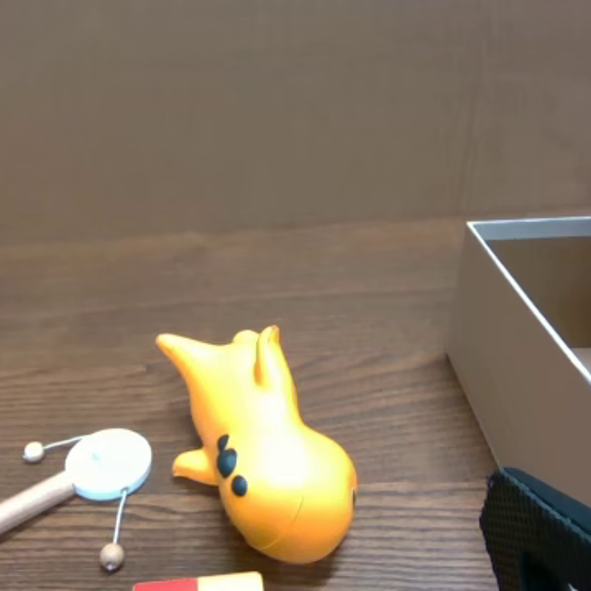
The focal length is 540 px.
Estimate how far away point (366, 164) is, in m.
0.571
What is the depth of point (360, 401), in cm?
35.3
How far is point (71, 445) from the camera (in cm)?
34.0
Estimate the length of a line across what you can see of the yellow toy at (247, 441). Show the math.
Physical size: about 13.7 cm
Endpoints: (191, 340), (314, 561)
Apparent size = sqrt((314 - 191)^2 + (561 - 340)^2) = 253 px
